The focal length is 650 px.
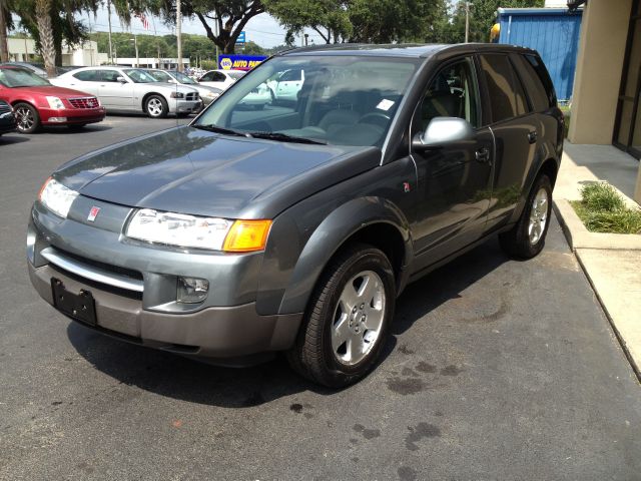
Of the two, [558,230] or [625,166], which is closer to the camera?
[558,230]

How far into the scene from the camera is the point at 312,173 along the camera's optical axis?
326cm

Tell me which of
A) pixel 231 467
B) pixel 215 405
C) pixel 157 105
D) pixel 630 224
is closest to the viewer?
pixel 231 467

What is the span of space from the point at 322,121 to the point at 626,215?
12.8 ft

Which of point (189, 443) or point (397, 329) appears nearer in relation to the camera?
point (189, 443)

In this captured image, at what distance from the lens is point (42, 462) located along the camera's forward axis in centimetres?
286

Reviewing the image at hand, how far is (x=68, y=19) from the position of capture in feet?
124

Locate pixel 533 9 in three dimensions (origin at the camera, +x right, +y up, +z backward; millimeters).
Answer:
(7397, 8024, -22453)

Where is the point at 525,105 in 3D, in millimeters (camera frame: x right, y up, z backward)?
(1702, 1119, -5367)

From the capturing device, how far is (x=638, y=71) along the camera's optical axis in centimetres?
1130

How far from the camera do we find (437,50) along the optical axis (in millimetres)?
4289

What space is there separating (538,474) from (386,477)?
681 mm

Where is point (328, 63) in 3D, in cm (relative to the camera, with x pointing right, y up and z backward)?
(5, 121, -442)

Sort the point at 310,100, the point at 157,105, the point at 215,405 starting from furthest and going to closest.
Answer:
the point at 157,105 > the point at 310,100 > the point at 215,405

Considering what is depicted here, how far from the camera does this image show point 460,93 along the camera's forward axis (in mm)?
4539

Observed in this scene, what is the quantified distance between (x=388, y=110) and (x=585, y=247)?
123 inches

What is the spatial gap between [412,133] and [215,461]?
216cm

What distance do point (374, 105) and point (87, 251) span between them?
1924 millimetres

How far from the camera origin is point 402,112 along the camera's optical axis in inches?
152

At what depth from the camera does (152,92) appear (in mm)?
19125

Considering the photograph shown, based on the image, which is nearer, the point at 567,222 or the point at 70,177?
the point at 70,177

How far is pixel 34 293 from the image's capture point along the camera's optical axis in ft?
15.8

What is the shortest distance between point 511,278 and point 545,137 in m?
1.26
